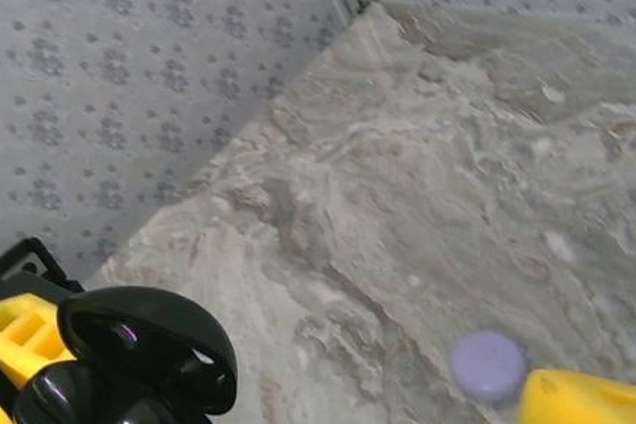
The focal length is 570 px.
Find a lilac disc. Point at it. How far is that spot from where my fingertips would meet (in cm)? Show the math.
Where the fingertips would meet: at (243, 402), depth: about 9.4 cm
Lilac disc: at (490, 364), depth: about 38.8 cm
Forward = object depth - fingertip depth = 38.8 - 9.4 = 29.4 cm
Right of the fingertips: about 17.2 cm
Down from the fingertips: about 8.7 cm
Distance = sqrt(forward^2 + right^2 + down^2) = sqrt(29.4^2 + 17.2^2 + 8.7^2) = 35.2 cm
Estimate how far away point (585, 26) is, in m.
0.579
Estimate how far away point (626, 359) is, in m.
0.364
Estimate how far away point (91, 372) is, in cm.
12.3
